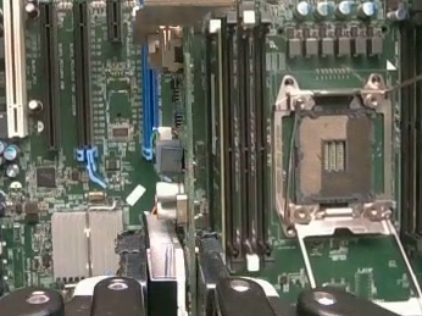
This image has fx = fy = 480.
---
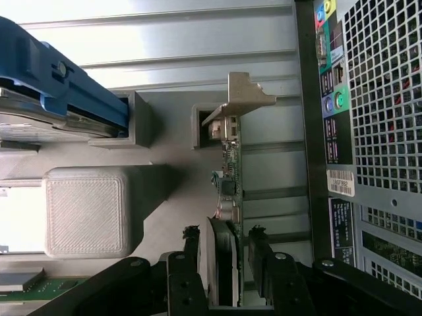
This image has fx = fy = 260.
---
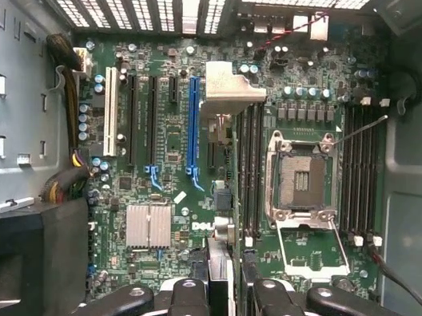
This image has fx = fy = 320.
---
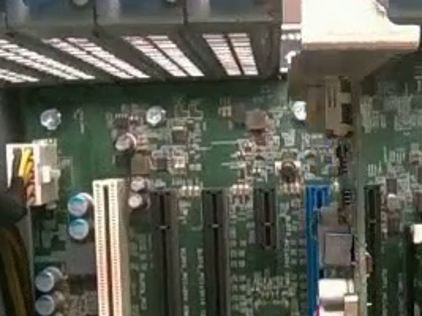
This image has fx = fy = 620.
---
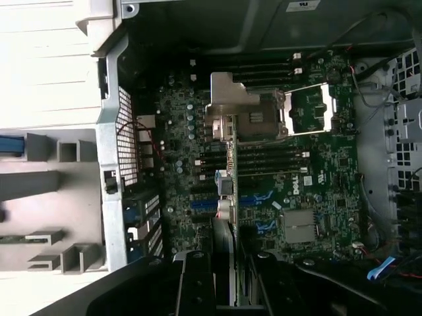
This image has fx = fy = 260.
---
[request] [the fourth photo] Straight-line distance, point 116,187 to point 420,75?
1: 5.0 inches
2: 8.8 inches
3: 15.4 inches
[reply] 1
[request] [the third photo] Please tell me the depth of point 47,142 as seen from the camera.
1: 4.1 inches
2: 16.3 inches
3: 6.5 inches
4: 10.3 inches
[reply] 4
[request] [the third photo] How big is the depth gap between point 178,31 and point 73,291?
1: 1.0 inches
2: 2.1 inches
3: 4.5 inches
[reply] 2
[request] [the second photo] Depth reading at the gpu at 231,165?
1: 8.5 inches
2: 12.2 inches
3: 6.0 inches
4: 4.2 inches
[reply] 3
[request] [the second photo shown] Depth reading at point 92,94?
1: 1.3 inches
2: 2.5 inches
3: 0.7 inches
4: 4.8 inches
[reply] 4
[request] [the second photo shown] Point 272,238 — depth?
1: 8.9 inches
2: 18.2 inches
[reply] 1
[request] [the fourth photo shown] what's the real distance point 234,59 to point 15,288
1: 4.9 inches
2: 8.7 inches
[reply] 1
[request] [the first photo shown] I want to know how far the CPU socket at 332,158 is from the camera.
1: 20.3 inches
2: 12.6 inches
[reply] 2
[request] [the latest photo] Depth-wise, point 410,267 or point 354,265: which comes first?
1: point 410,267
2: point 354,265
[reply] 1
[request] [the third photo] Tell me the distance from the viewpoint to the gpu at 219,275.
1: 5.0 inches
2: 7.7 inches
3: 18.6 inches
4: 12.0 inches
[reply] 1
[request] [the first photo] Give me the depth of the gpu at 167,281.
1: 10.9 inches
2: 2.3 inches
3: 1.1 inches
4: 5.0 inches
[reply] 4
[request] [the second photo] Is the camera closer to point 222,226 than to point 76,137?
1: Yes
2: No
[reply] 1
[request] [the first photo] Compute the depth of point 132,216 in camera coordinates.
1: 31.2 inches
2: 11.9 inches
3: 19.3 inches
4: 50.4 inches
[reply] 2
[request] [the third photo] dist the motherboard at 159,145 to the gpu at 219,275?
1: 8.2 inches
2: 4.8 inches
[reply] 1
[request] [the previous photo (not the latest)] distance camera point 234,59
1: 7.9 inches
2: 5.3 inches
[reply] 1
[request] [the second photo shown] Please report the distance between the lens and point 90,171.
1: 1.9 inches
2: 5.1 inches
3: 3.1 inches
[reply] 3
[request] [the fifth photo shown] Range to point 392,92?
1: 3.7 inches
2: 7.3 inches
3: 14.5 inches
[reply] 3
